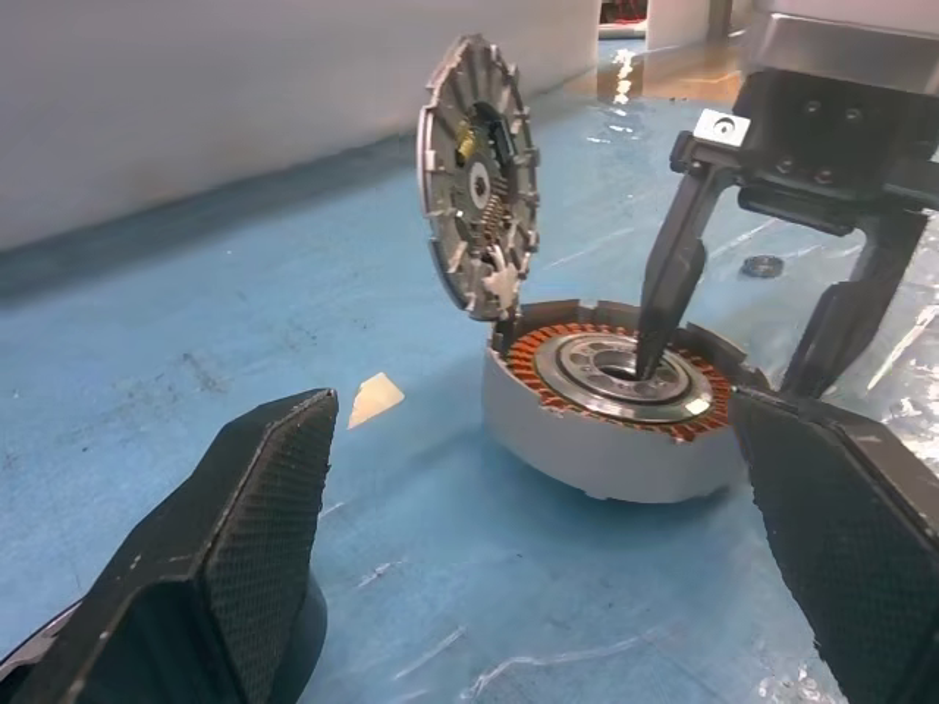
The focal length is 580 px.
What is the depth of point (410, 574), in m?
0.178
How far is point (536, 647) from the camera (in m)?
0.154
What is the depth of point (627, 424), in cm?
17.7
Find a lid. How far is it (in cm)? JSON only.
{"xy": [477, 154], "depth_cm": 18.8}
